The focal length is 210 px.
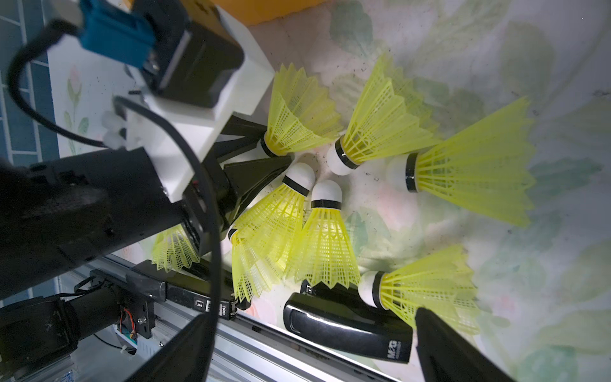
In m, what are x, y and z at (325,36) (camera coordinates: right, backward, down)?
(0.015, -0.187, -0.131)

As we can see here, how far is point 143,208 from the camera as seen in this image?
130 millimetres

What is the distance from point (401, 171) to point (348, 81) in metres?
0.084

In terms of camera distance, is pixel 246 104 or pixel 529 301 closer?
pixel 246 104

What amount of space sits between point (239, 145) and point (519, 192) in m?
0.208

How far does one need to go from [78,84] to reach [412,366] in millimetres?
643

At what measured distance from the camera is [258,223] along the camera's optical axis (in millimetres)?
190

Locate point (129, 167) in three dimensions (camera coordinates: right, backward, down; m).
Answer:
(-0.098, -0.117, -0.015)

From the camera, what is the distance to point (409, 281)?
16.1 cm

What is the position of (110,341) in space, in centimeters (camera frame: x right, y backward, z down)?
(-41.6, -45.2, 28.2)

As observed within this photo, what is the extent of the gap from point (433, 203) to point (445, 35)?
0.111 m

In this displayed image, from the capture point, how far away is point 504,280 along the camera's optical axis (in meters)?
0.152

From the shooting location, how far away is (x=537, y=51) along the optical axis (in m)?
0.132

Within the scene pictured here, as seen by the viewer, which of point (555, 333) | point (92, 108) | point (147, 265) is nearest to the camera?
point (555, 333)

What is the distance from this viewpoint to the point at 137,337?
38.8 cm

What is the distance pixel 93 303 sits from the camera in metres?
0.336

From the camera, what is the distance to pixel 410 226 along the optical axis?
0.572 ft

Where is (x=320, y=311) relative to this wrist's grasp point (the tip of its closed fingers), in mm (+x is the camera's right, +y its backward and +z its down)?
(10, -82, 37)

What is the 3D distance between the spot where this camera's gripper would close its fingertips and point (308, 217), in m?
0.096

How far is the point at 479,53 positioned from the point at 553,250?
0.427 ft

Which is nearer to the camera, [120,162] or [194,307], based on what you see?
[120,162]

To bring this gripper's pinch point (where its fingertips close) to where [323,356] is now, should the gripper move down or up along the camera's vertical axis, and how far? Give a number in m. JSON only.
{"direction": "down", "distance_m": 0.109}

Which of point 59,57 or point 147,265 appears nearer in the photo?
point 147,265

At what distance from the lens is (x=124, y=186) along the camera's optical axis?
0.117m

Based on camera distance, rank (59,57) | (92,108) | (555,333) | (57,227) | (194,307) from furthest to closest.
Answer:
(59,57)
(92,108)
(194,307)
(555,333)
(57,227)

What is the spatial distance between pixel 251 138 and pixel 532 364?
26.9cm

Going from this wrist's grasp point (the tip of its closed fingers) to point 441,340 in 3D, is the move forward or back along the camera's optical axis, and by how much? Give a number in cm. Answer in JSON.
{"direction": "back", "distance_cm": 2.3}
